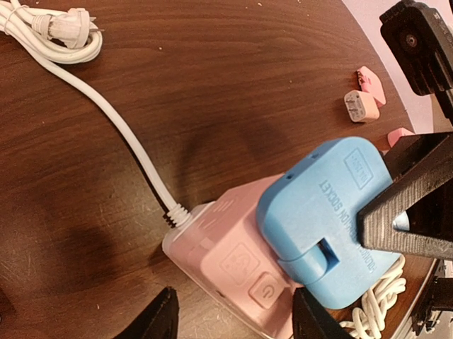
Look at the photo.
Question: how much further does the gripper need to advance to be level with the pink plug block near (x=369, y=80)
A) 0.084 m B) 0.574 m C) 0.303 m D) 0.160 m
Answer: C)

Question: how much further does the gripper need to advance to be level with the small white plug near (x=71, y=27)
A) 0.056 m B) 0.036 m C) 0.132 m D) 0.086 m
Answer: D)

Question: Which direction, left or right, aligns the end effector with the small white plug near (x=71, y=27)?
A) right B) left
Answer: B)

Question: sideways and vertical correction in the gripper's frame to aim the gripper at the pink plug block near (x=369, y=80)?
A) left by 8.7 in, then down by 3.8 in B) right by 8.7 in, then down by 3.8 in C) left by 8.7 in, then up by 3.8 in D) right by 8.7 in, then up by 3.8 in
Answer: D)

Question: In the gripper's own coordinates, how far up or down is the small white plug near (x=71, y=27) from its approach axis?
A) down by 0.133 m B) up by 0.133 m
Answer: B)

